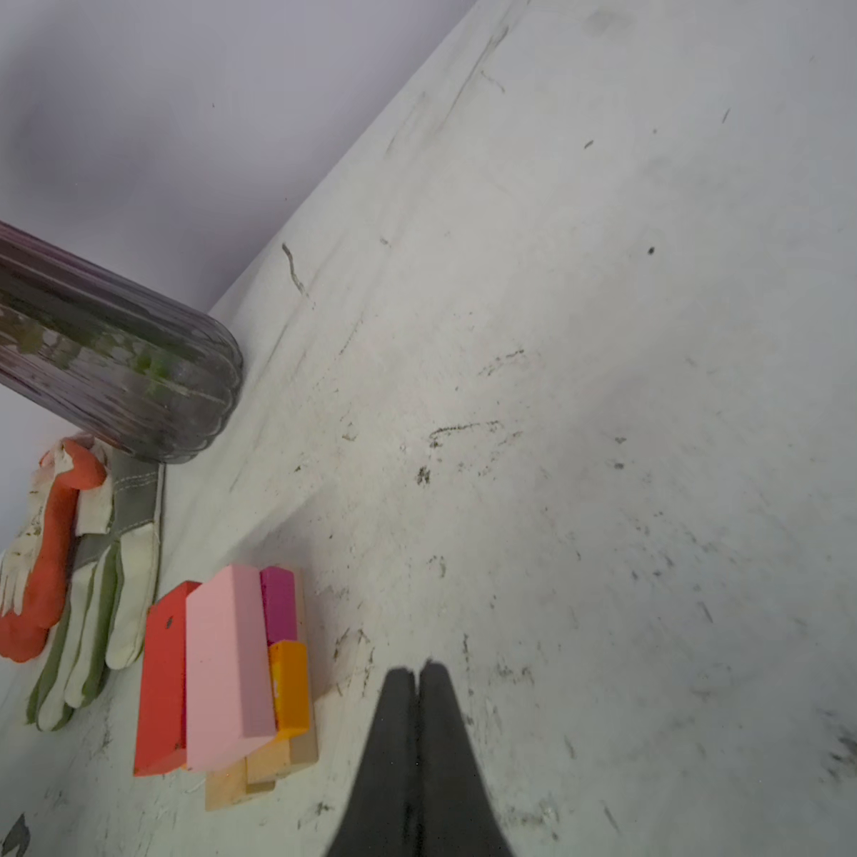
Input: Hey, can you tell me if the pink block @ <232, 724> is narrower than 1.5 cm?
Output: no
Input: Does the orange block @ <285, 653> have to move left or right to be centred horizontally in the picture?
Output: right
